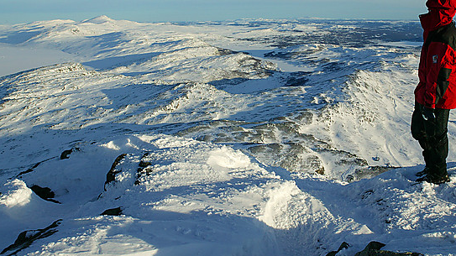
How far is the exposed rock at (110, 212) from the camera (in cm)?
561.7
